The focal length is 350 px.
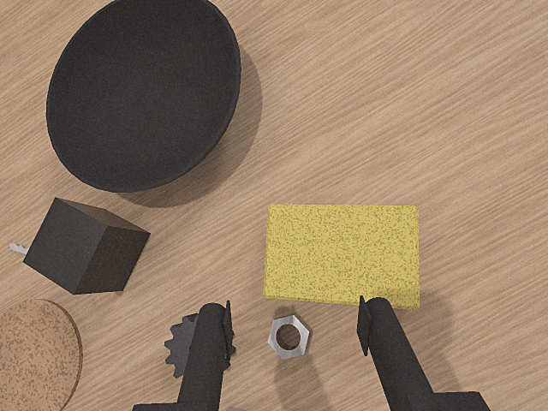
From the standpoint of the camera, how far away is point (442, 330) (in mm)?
227

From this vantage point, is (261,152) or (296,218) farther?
(261,152)

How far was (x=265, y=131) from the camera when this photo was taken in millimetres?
283

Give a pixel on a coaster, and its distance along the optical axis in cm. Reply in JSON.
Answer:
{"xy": [38, 357], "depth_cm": 29.2}

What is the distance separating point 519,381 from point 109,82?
1.229 ft

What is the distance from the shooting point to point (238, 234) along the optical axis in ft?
0.895

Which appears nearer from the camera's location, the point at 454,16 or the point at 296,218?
the point at 296,218

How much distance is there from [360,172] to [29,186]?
0.986 ft

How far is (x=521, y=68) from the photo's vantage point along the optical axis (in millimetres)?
244

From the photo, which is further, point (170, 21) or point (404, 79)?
point (170, 21)

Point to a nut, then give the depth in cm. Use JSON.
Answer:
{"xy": [281, 344], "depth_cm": 24.2}

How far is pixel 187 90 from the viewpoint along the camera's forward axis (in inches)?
11.92

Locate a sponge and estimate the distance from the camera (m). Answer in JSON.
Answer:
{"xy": [342, 253], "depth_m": 0.213}

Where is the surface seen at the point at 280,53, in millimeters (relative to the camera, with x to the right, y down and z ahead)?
(5, -125, 292)

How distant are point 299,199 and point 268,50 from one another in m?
0.130

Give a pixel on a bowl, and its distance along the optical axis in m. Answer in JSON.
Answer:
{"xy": [143, 92], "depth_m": 0.314}

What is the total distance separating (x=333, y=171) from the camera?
26.3cm

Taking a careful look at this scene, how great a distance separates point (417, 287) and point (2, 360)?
338mm

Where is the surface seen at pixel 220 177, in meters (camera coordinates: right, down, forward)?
(-0.043, -0.022, 0.285)

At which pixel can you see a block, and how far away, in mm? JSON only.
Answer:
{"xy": [86, 248], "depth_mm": 243}

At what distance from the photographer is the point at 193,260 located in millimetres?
278

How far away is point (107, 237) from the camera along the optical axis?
24.7cm
